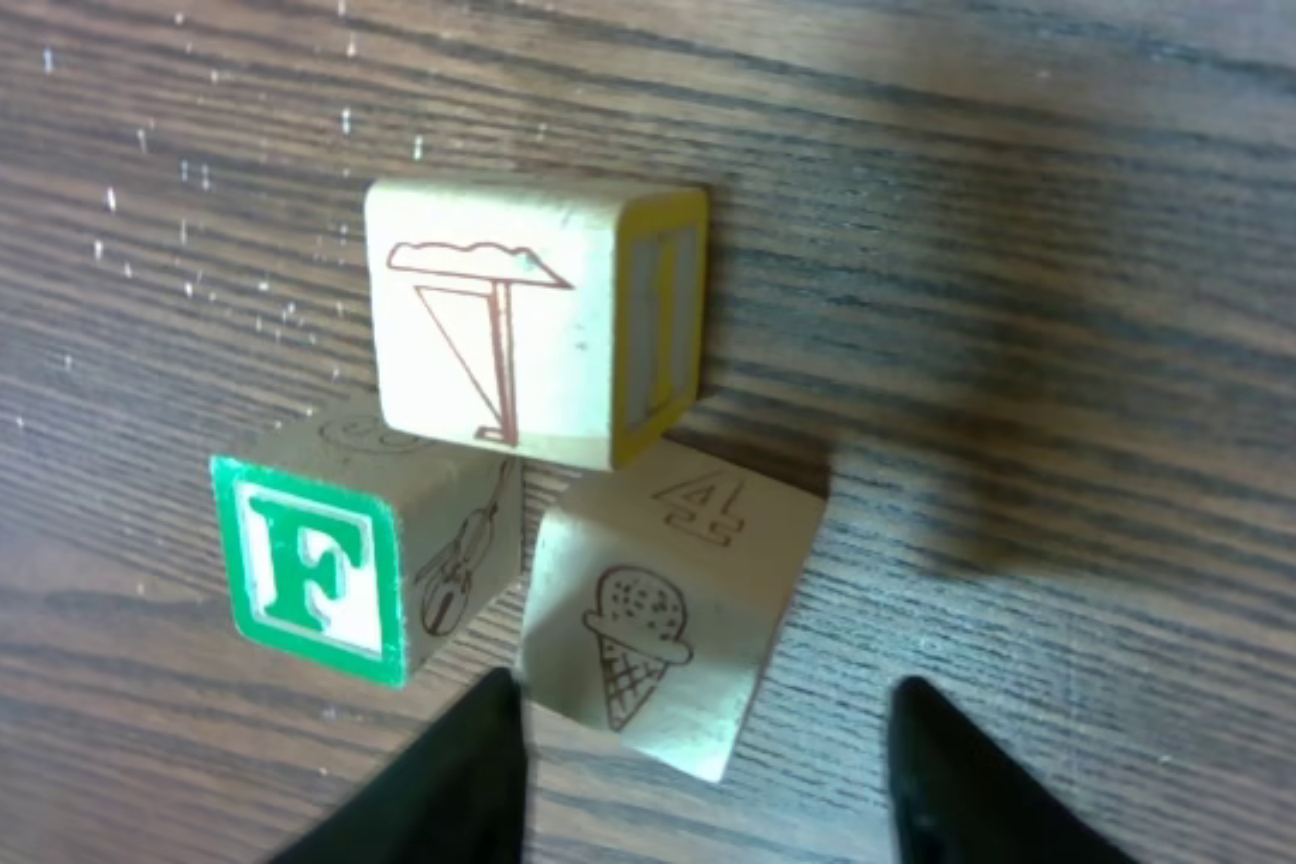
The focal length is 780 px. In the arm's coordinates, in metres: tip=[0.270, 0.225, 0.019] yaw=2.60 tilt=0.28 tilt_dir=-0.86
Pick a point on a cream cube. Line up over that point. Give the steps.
Cream cube: pixel (678, 536)
Going straight down, the gripper lands at: (726, 714)
Error right in the picture ≈ -0.006 m
Error up in the picture ≈ 0.022 m
Picture right, in the arm's axes = (cos(yaw), sin(yaw)) = (cos(2.60), sin(2.60)) = (-0.857, 0.516)
Picture up, in the arm's axes = (-sin(yaw), cos(yaw)) = (-0.516, -0.857)
Move = error right × picture right + error up × picture up = -0.006 × (-0.857, 0.516) + 0.022 × (-0.516, -0.857) = (-0.006, -0.022) m
Target = tip + move = (0.270, 0.225) + (-0.006, -0.022) = (0.264, 0.203) m
Distance to move = √((-0.006)² + (-0.022)²) = 0.023 m
Lined up before moving (within 0.02 m)? 0.023 ≥ 0.02, so no
